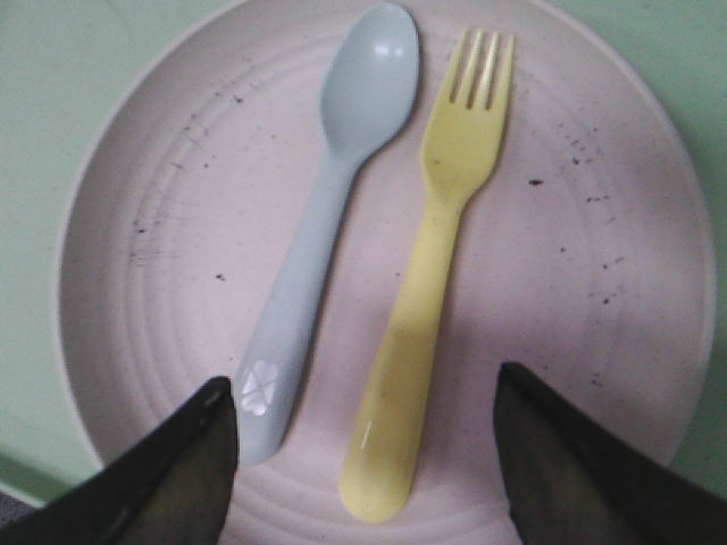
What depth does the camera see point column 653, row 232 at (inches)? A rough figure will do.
Around 7 inches.
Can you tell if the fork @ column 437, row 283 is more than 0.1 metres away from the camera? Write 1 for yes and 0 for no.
1
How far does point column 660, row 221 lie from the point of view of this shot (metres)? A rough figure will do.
Around 0.17 metres.
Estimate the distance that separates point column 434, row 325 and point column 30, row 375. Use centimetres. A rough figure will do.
Around 15 centimetres.
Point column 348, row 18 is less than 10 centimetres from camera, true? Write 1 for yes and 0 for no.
0
